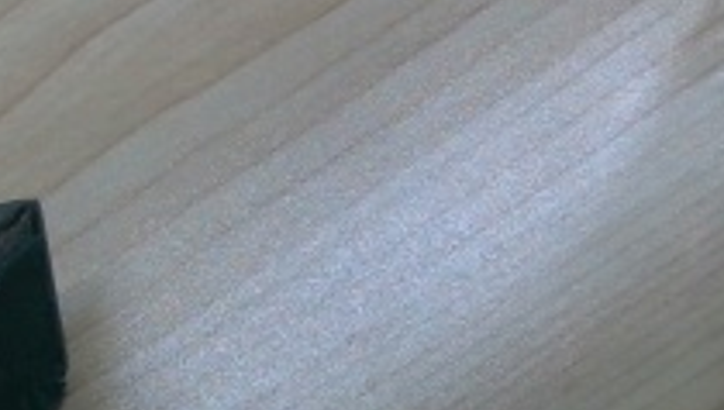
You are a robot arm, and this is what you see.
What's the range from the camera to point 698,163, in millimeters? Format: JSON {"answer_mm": 108}
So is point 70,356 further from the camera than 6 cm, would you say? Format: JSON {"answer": true}
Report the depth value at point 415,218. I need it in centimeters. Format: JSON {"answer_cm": 10.4}
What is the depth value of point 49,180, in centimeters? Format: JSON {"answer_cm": 10.7}
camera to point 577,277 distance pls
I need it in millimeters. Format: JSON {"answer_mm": 100}
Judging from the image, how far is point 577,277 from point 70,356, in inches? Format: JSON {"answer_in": 2.7}
